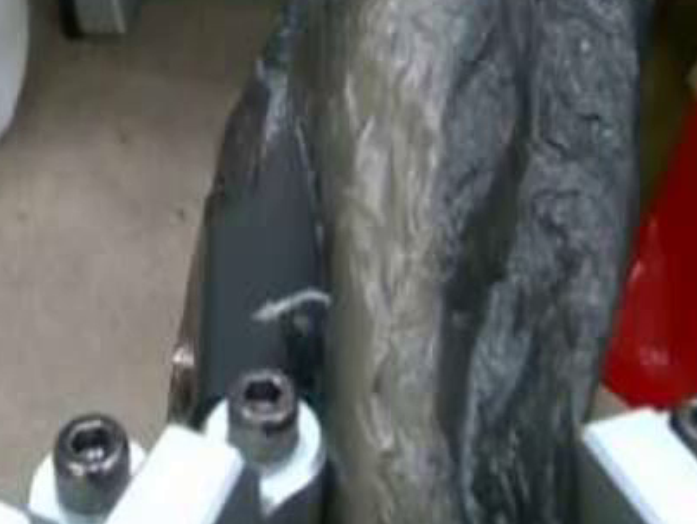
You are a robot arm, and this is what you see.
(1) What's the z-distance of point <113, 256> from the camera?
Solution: I'd say 69.2 centimeters.
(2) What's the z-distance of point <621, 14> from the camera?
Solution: I'd say 13.6 centimeters.
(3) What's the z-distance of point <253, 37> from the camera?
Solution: I'd say 85.6 centimeters.
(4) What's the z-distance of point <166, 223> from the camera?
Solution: I'd say 71.3 centimeters.
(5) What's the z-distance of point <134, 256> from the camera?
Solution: I'd say 69.4 centimeters.
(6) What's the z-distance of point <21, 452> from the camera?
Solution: I'd say 59.0 centimeters.
